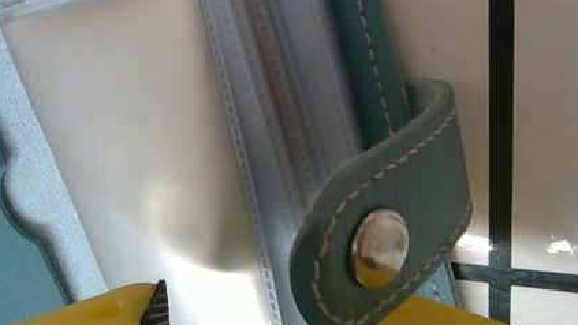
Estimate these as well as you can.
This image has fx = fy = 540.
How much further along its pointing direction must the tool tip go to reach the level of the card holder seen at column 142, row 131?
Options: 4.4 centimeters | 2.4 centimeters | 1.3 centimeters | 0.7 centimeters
2.4 centimeters
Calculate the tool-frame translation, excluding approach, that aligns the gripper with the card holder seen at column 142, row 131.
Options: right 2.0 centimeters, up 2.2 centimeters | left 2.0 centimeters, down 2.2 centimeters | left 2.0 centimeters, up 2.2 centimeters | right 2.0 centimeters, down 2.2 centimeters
left 2.0 centimeters, up 2.2 centimeters
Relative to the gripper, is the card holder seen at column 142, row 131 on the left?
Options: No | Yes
Yes
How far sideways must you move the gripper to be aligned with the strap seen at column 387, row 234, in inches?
right 0.7 inches
